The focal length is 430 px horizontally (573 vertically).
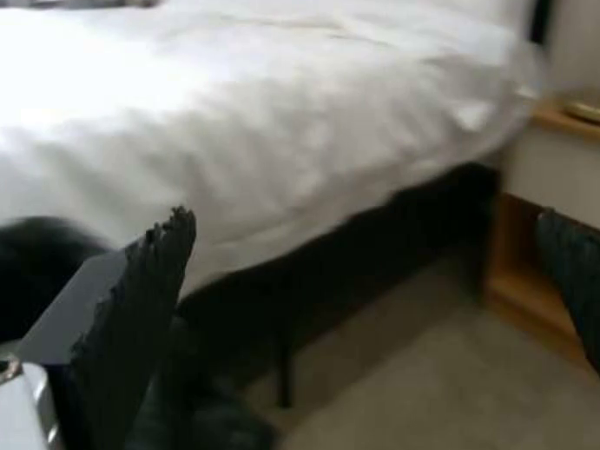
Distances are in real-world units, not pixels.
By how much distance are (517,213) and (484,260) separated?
0.261m

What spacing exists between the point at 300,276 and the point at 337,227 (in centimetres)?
12.1

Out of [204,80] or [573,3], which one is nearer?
[204,80]

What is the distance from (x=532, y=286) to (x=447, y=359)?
1.043ft

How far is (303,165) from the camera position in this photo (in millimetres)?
669

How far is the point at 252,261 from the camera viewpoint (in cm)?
66.6

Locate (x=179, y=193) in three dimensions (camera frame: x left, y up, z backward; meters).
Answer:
(0.153, 0.031, -0.559)

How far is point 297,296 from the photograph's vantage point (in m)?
0.828

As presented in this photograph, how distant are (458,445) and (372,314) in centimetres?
38.4

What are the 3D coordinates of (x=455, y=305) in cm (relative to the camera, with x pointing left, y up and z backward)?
(-44.5, -17.2, -117.3)

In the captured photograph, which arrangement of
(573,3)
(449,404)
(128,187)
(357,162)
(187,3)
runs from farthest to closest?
(187,3), (573,3), (449,404), (357,162), (128,187)

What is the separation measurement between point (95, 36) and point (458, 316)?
1016 millimetres

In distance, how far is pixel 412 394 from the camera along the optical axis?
0.935 meters

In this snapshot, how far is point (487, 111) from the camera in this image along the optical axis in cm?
84.3

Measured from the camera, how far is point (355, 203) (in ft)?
2.487

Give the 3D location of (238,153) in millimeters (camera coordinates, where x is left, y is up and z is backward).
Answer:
(84, 75, -600)

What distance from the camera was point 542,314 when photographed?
1027mm

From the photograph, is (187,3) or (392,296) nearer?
(392,296)

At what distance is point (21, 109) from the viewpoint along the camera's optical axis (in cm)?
48.8

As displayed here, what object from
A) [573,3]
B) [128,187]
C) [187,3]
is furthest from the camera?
[187,3]

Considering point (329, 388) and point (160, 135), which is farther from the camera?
point (329, 388)

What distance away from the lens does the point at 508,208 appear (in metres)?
1.072

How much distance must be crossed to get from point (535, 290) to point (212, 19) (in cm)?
106.5
